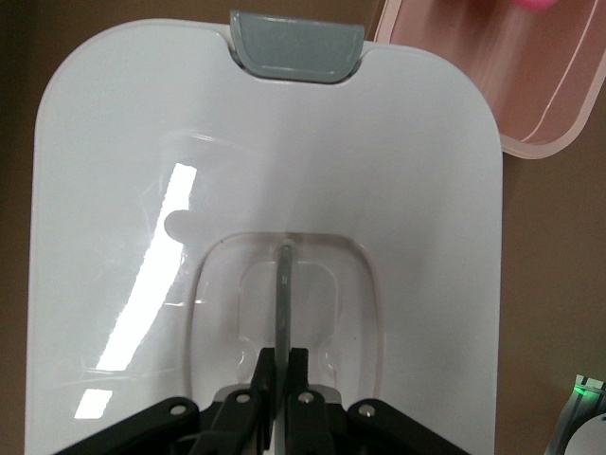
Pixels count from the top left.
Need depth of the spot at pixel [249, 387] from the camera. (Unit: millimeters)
127
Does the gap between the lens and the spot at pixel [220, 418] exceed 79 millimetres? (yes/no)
yes
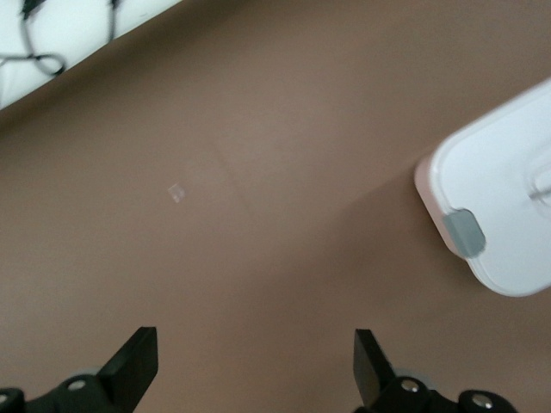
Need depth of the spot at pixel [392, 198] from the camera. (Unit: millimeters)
563
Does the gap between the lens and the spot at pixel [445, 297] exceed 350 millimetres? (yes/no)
yes
